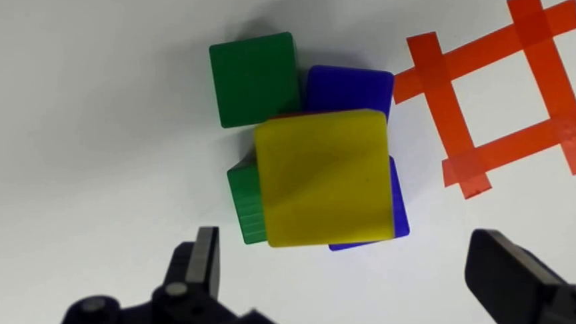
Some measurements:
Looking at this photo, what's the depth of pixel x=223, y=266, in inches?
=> 13.5 in
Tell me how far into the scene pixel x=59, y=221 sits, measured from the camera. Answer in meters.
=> 0.347 m
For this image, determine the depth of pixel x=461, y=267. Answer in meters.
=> 0.331 m
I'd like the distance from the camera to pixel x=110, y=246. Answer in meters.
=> 0.347 m
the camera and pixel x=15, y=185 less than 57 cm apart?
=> yes
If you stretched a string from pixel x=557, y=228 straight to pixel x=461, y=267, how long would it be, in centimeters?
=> 6.7 cm
